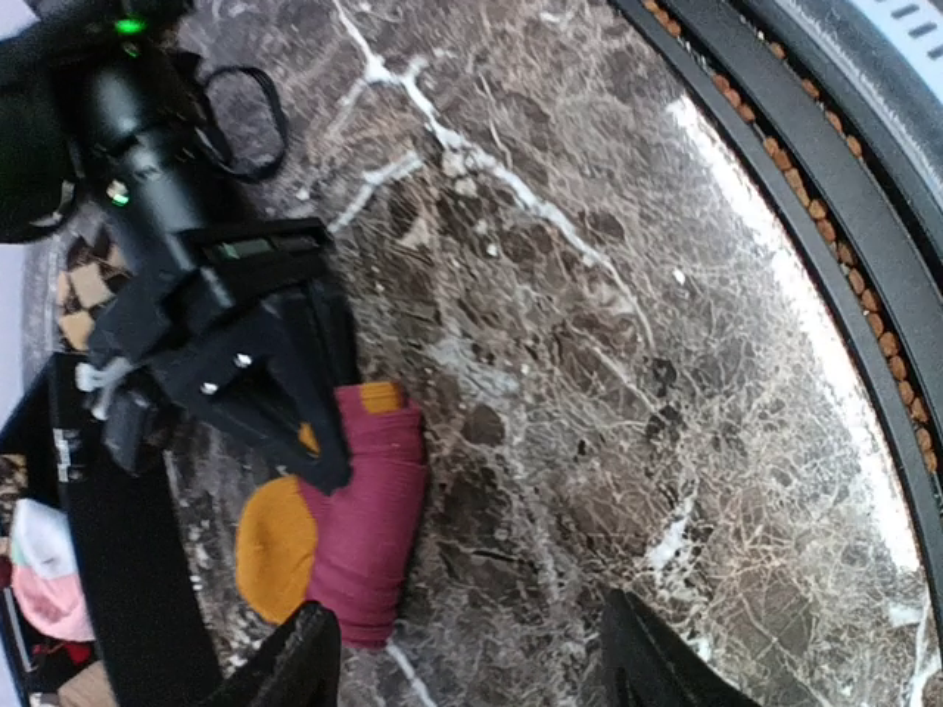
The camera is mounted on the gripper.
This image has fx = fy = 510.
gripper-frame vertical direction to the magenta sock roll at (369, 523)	down
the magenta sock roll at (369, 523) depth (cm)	17
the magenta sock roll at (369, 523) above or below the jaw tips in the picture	above
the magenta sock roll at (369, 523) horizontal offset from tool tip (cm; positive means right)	-4
